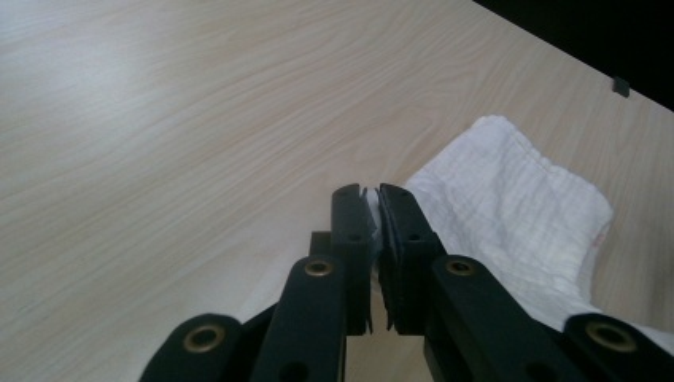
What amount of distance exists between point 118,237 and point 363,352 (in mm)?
146

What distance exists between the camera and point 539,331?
2.08 inches

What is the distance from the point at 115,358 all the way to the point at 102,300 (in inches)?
1.17

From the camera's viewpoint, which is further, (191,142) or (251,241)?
(191,142)

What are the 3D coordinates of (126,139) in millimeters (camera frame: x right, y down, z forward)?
(-139, -34, 226)

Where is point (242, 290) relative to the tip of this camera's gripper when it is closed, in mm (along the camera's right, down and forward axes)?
(-61, 46, 73)

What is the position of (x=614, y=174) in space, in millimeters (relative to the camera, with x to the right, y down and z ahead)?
(270, -17, 333)

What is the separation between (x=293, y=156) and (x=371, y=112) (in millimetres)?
91

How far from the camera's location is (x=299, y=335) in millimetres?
55

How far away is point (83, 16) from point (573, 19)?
602mm

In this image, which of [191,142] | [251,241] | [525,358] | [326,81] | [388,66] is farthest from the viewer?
[388,66]

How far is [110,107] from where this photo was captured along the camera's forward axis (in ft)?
0.78

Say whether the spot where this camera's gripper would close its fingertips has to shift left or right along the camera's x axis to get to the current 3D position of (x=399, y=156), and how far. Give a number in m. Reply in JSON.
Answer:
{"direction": "right", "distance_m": 0.040}

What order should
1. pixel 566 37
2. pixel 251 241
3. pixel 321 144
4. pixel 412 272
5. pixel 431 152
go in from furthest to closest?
pixel 566 37
pixel 431 152
pixel 321 144
pixel 251 241
pixel 412 272

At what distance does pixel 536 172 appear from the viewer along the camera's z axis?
27.4cm

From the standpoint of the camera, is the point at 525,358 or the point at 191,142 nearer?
the point at 525,358

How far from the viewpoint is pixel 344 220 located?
3.44 inches

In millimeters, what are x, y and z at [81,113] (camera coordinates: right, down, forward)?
(-171, -52, 229)

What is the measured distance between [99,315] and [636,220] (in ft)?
1.31

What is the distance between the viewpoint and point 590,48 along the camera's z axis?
0.50 m

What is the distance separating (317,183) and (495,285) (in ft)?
0.60

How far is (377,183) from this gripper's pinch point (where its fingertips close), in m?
0.14

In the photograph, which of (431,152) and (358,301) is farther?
(431,152)

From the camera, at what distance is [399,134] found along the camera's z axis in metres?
0.29

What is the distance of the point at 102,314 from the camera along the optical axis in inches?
6.47

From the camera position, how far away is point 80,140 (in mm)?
217

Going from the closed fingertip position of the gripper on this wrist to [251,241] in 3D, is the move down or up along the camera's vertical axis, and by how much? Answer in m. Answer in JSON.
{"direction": "down", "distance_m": 0.022}
